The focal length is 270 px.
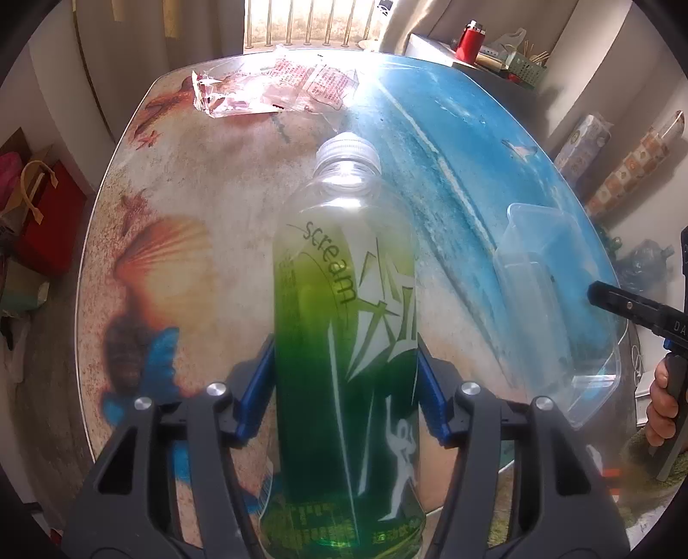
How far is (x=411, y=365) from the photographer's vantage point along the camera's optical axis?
0.092 meters

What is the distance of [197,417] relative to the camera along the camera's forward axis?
0.060m

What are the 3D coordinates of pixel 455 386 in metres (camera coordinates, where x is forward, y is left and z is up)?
(0.081, -0.038, -0.040)

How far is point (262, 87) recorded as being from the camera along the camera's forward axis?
0.179 metres

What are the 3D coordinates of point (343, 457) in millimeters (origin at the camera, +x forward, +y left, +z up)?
(72, 1, -61)

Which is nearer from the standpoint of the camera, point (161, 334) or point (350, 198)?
point (350, 198)

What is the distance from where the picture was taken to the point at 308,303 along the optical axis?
0.289 ft

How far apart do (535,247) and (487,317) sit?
109mm

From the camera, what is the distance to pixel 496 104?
13.86 inches

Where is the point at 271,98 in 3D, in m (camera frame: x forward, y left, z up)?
(0.186, 0.065, 0.151)

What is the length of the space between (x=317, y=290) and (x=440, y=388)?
0.178 feet

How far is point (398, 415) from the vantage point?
81 millimetres

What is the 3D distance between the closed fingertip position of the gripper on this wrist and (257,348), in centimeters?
4.9

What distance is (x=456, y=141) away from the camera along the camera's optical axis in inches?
9.95

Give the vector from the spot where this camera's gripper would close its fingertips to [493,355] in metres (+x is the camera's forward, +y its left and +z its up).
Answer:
(0.025, -0.102, -0.022)

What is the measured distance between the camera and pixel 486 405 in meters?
0.068

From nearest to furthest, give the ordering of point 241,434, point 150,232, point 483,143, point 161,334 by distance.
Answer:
1. point 241,434
2. point 161,334
3. point 150,232
4. point 483,143

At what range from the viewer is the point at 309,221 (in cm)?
9.6

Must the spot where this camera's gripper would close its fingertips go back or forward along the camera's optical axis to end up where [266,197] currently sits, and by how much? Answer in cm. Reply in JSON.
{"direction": "forward", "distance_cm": 4.7}

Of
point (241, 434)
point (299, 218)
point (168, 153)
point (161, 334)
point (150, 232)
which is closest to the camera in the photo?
point (241, 434)

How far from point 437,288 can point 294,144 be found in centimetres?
16.4

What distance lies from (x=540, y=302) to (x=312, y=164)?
0.224m

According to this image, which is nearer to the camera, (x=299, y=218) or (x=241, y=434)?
(x=241, y=434)

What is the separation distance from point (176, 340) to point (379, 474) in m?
0.127

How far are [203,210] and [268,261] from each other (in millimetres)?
66

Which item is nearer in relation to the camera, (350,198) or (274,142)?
(350,198)

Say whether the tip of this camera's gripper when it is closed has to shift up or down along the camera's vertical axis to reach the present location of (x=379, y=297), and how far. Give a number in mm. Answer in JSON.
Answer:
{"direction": "up", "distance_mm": 26}
